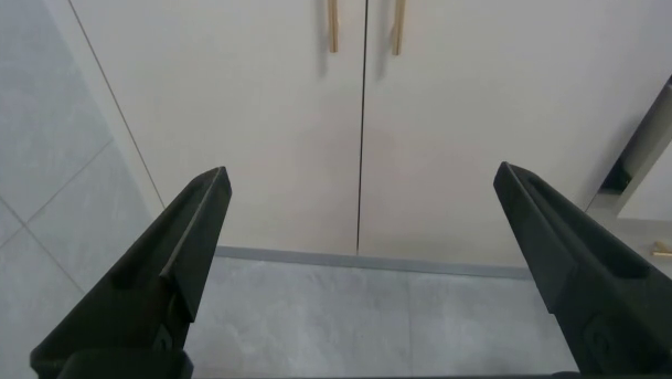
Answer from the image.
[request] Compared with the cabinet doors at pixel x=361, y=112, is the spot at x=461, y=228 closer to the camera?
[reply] nope
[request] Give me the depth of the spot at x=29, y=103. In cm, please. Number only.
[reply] 48.1
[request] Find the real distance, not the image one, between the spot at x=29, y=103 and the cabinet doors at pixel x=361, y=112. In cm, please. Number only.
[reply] 46.4
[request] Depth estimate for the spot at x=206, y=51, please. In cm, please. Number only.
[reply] 51.3
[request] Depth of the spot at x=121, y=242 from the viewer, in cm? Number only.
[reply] 67.5
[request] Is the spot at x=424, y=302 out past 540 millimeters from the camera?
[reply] yep
